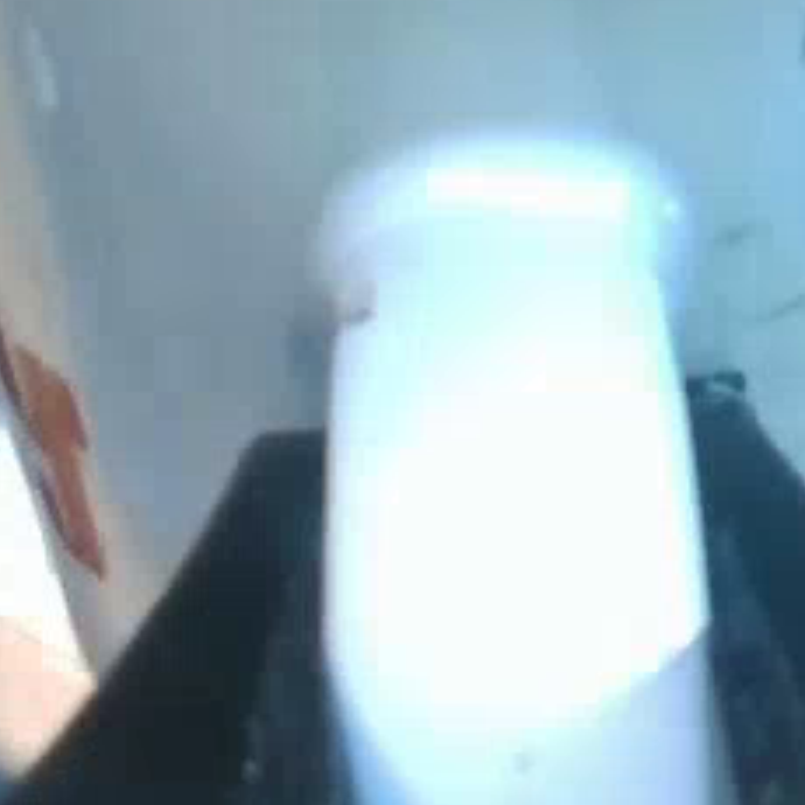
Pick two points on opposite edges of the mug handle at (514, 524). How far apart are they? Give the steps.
Real size ≈ 1.6 cm
Opposite edges: (322, 543), (699, 506)
Size in the image = √((699 - 322)² + (543 - 506)²) = 379 px
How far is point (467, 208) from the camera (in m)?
0.111
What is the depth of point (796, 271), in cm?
12.7
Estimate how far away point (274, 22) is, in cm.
10.9
